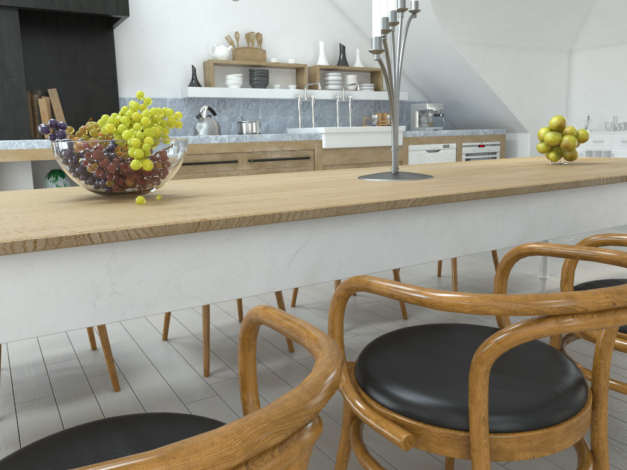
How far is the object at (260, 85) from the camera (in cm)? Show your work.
Endpoints: (249, 84), (268, 83)
True span ≈ 20.1 cm
Span in the image = √((268 − 249)² + (84 − 83)²) = 19 px
Focal length ≈ 540 px
Distance from the camera = focal length × true span / span in the image = 540 × 20.1 / 19 = 571.3 cm
